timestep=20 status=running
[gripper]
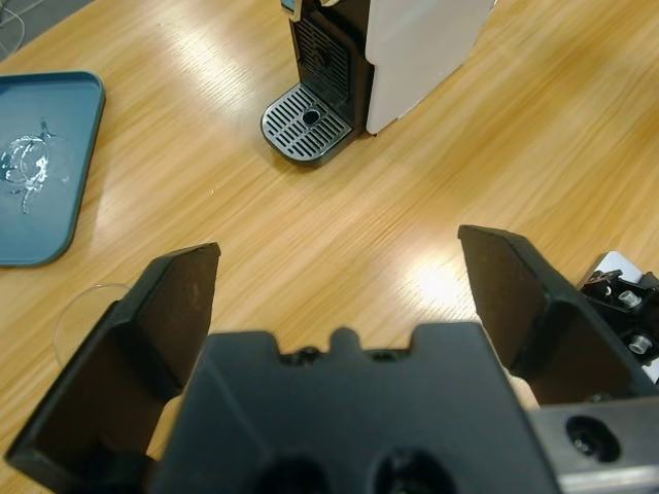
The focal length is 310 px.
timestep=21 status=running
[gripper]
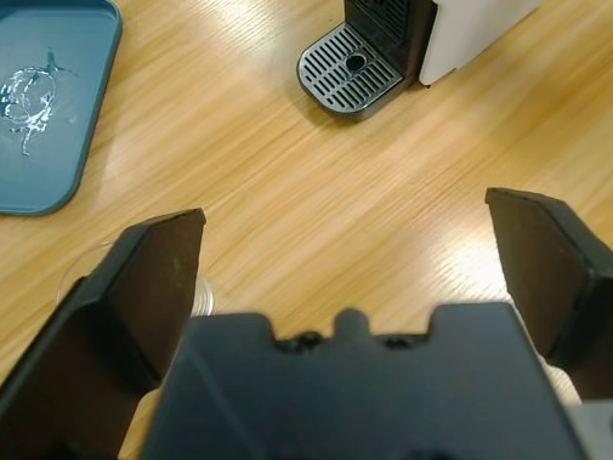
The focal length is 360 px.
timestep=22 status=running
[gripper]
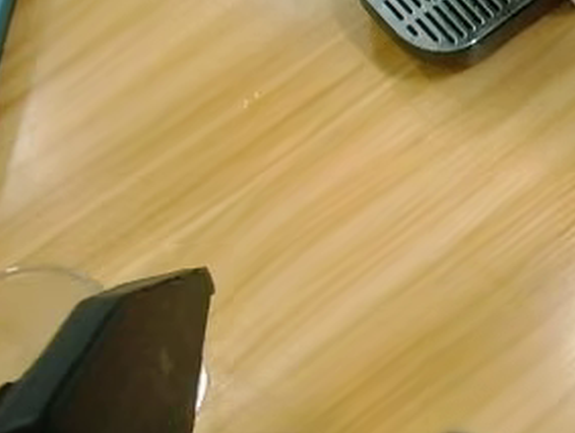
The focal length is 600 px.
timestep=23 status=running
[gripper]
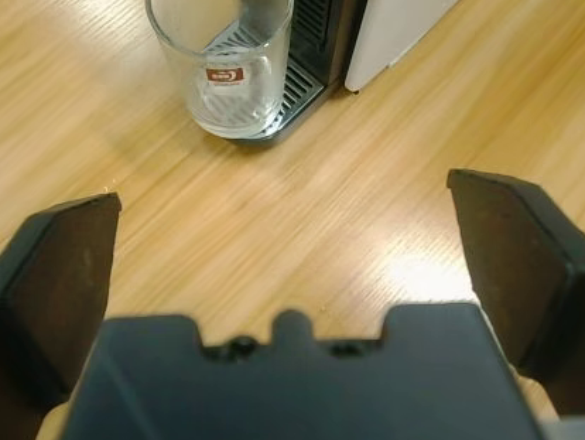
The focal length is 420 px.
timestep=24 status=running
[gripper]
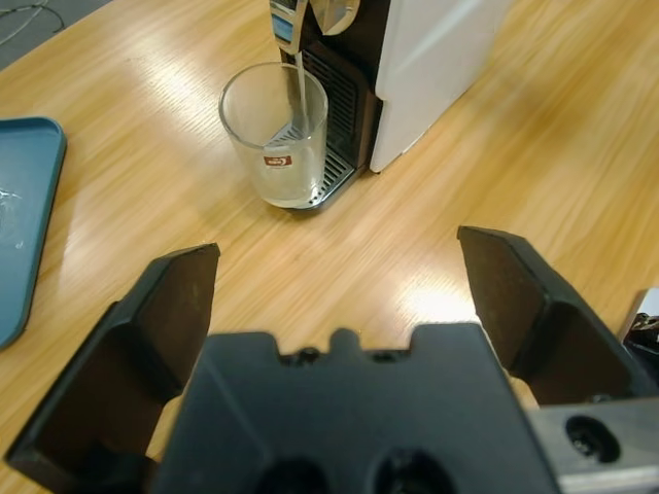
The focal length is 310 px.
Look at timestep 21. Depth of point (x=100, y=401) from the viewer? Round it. 8 cm
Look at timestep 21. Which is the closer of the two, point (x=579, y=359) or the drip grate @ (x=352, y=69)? Point (x=579, y=359)
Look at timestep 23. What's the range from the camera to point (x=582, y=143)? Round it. 32 cm
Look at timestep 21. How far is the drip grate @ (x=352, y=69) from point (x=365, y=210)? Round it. 13 cm
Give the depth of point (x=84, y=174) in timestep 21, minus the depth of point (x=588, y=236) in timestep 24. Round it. 5 cm
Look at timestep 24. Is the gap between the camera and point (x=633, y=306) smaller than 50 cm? Yes
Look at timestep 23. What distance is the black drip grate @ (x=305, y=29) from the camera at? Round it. 26 cm
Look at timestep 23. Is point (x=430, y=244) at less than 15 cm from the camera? No
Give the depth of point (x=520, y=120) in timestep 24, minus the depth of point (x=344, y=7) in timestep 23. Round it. 12 cm
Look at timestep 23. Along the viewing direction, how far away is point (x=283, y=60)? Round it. 23 cm
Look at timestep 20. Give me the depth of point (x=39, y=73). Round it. 35 cm
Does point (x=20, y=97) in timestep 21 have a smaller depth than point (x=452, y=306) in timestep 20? No
